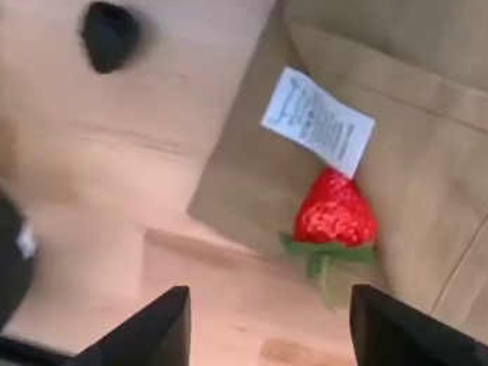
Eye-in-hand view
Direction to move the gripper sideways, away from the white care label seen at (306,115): left.
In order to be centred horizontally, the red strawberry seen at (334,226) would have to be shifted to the left.
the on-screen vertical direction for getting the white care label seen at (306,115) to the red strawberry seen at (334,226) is down
